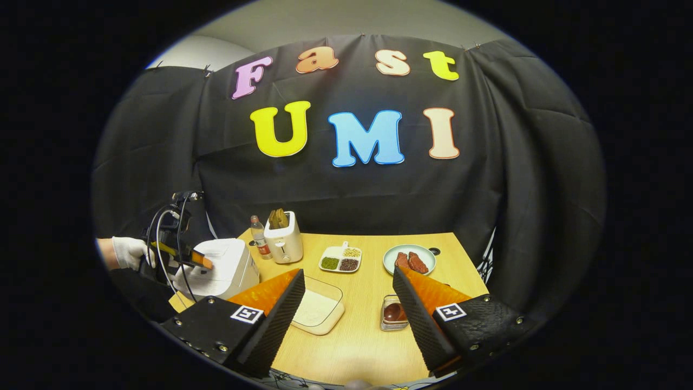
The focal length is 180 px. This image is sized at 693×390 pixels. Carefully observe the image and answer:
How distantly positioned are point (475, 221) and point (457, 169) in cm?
33.3

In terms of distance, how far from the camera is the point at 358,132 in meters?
0.752

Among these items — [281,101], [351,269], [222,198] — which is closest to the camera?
[351,269]

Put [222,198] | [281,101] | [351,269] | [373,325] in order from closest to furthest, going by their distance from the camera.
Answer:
[373,325] < [351,269] < [281,101] < [222,198]

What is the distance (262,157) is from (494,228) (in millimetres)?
1327

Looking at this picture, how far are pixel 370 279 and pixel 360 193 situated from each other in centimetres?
46.1

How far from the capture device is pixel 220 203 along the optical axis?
2.996 ft

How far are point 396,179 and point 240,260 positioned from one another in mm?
730

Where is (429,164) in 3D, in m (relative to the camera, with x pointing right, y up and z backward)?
(0.389, 0.184, -0.755)

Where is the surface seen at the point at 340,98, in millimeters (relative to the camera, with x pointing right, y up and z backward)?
(-35, 536, -702)

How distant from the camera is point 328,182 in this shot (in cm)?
83.6

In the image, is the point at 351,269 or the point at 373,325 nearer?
the point at 373,325

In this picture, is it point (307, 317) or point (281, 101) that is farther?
point (281, 101)

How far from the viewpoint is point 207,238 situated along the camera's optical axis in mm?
984

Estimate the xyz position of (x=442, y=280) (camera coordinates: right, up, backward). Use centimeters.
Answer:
(31.2, -30.9, -45.9)

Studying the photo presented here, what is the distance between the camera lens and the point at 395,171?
0.789 m

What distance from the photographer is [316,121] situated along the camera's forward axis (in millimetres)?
745

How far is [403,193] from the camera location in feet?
2.674

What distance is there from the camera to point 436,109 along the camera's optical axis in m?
0.664

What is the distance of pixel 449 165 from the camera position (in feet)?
2.431

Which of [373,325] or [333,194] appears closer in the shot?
[373,325]

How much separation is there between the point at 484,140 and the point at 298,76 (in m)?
1.036

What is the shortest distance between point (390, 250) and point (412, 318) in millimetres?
587
